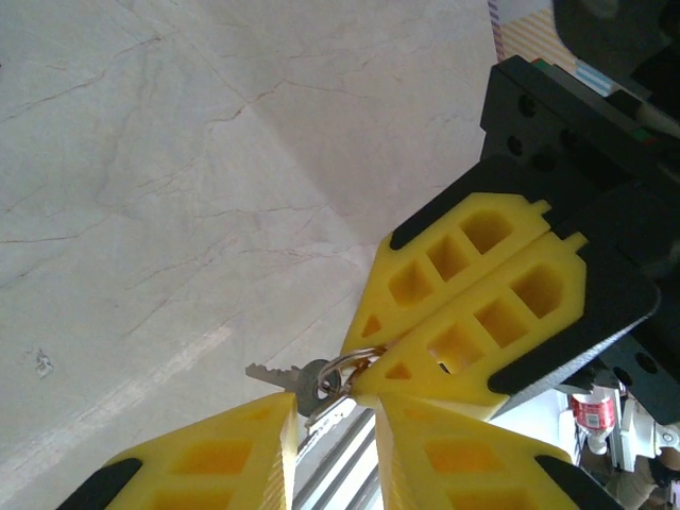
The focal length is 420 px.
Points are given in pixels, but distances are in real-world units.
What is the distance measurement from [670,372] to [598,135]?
6.7 cm

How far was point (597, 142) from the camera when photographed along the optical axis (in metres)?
0.101

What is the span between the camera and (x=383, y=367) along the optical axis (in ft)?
0.343

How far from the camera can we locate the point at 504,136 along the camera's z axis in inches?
5.08

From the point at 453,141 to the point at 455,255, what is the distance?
1.227 feet

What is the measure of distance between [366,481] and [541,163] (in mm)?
294

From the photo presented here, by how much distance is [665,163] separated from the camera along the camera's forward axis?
97mm

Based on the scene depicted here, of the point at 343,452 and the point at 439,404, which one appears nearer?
the point at 439,404

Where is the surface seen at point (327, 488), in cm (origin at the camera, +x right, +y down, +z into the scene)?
(-0.4, 16.4, 29.4)

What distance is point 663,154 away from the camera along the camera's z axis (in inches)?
3.84

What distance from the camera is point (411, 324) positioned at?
10.5 centimetres

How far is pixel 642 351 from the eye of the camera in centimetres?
11.6

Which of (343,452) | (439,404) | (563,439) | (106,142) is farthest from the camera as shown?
(563,439)

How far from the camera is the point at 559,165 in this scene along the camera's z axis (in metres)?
0.106

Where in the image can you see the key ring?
(356, 362)

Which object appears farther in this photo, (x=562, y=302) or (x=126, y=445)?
(x=126, y=445)

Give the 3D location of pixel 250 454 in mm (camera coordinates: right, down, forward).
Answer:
(-13, 31, 65)

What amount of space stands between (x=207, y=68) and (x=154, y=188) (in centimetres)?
7.5
